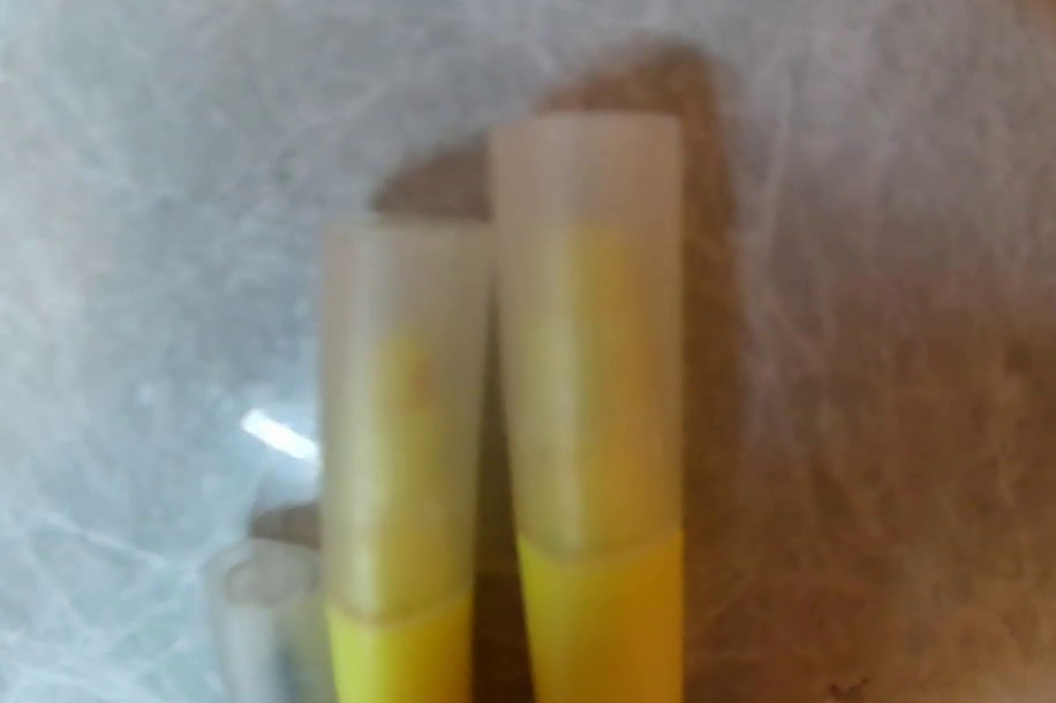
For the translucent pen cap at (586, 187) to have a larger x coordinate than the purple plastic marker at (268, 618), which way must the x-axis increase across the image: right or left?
Right.
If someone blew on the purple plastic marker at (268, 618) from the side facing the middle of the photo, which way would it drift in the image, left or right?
Left.
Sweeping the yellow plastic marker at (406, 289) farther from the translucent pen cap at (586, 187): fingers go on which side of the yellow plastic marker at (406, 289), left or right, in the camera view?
Right.
